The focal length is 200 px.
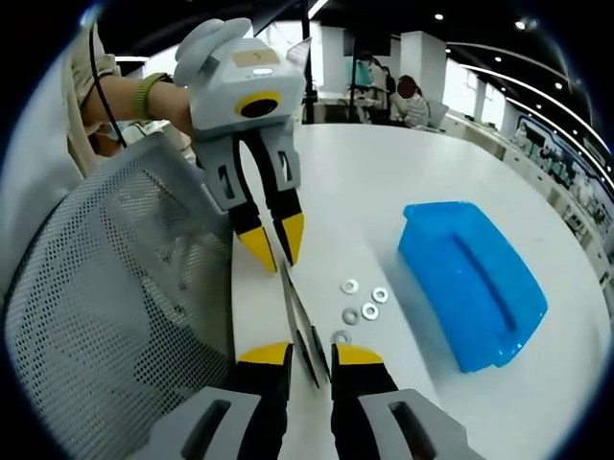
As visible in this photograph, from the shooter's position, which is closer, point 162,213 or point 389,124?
point 162,213

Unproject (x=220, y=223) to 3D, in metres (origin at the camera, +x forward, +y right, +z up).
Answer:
(0.242, -0.115, 0.029)

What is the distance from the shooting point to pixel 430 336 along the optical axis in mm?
141

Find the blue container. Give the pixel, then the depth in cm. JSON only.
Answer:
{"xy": [470, 278], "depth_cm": 17.6}

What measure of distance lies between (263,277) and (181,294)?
0.266ft

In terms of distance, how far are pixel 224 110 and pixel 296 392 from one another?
181mm

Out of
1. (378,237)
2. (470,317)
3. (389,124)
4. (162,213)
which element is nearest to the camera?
(470,317)

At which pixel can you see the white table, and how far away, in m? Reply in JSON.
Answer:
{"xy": [365, 191], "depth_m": 0.298}

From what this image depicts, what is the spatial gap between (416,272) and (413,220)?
0.05 m

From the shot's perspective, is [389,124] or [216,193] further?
[389,124]

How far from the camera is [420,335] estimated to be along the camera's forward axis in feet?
0.47

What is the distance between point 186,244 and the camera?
0.18 metres

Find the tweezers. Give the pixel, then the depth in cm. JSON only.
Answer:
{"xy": [298, 316], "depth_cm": 16.2}

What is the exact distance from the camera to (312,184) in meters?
0.31

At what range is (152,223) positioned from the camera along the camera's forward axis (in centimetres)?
14.9

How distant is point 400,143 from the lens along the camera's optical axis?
0.51 meters

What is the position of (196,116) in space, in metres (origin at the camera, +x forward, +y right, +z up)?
(0.076, -0.058, 0.067)

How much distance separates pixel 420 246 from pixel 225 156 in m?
0.18

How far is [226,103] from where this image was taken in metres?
0.07

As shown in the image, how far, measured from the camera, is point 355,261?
20.2 cm
